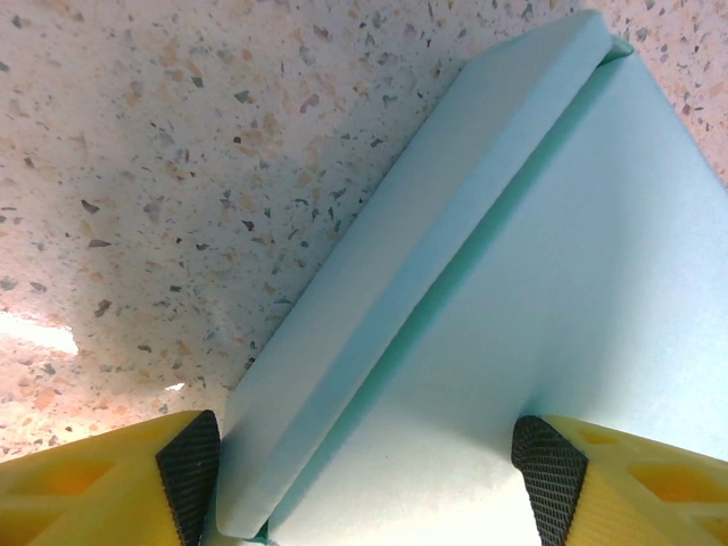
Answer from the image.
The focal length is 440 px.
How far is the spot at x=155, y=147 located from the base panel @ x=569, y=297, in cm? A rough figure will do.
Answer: ~9 cm.
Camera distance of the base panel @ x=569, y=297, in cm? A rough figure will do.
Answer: ~9 cm.
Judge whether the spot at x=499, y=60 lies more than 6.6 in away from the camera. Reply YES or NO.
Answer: NO.
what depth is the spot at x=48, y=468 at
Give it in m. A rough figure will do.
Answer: ~0.07 m.
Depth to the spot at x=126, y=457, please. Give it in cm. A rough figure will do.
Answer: ~7 cm.
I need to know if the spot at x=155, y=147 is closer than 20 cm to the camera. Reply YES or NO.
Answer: YES.
